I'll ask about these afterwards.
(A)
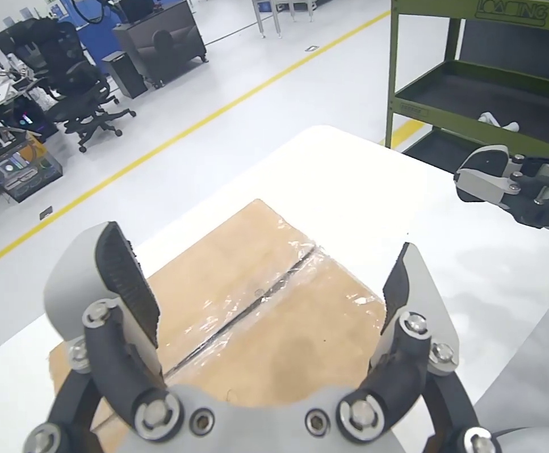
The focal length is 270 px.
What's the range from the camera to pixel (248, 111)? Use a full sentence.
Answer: The distance from the camera to pixel (248, 111) comes out to 2.25 metres.
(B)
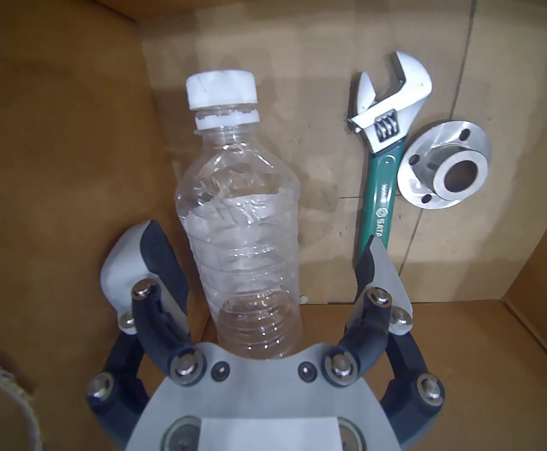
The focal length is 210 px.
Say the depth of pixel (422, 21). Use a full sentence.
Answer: Seen from the camera, pixel (422, 21) lies at a depth of 0.12 metres.
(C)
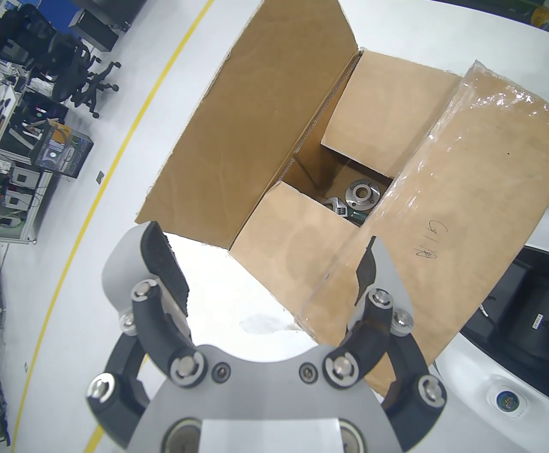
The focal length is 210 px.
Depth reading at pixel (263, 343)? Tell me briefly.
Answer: The camera sees pixel (263, 343) at a depth of 0.40 metres.
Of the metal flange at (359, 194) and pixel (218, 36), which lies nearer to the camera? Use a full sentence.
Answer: Of the metal flange at (359, 194) and pixel (218, 36), the lower depth value goes to the metal flange at (359, 194).
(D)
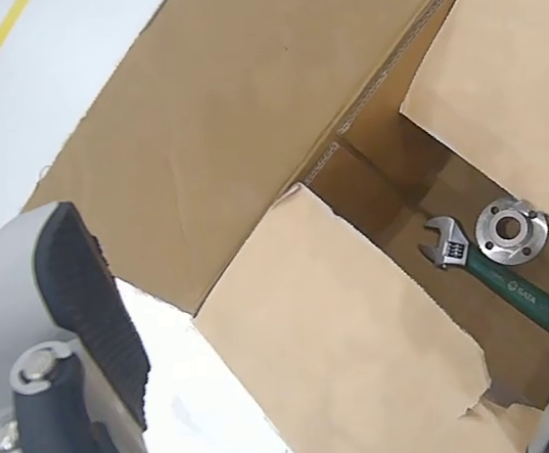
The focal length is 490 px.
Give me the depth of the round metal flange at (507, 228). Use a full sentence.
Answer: The distance between the lens and the round metal flange at (507, 228) is 0.38 metres.
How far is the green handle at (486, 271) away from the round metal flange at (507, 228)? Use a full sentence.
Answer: Going straight from the green handle at (486, 271) to the round metal flange at (507, 228) covers 0.04 metres.
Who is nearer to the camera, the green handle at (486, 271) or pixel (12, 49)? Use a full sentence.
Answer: In the depth comparison of the green handle at (486, 271) and pixel (12, 49), the closer one is the green handle at (486, 271).
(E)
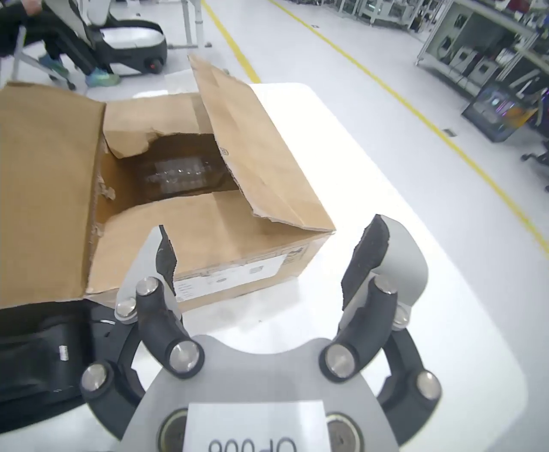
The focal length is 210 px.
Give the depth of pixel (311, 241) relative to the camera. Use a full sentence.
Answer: From the look of it, pixel (311, 241) is 0.22 metres from the camera.
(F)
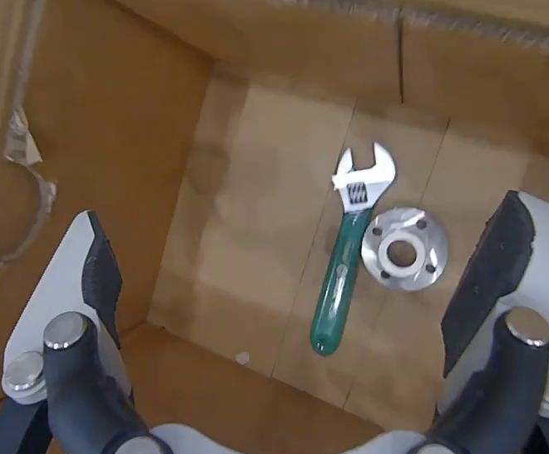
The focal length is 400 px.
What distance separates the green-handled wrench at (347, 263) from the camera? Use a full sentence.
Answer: The camera is separated from the green-handled wrench at (347, 263) by 0.27 metres.
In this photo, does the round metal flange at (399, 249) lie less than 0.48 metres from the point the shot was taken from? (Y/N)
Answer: Y
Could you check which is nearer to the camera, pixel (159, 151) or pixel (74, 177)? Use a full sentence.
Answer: Of pixel (159, 151) and pixel (74, 177), the camera is closer to pixel (74, 177).
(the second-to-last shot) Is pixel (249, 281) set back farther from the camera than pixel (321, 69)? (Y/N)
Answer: N
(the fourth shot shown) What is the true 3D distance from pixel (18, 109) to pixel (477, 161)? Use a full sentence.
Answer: A straight line from pixel (18, 109) to pixel (477, 161) would be 1.92 metres long.
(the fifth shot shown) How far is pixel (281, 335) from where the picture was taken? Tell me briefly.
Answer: The camera depth at pixel (281, 335) is 0.30 metres.
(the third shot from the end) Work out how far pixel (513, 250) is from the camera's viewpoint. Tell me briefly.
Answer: Pixel (513, 250) appears at a camera distance of 0.37 metres.
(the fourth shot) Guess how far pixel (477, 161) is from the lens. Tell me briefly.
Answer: Measured from the camera, pixel (477, 161) is 0.29 metres away.
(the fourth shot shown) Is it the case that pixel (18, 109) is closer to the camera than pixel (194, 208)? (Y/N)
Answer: N
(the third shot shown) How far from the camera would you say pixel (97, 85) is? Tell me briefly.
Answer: Pixel (97, 85) lies at roughly 2.10 metres from the camera.
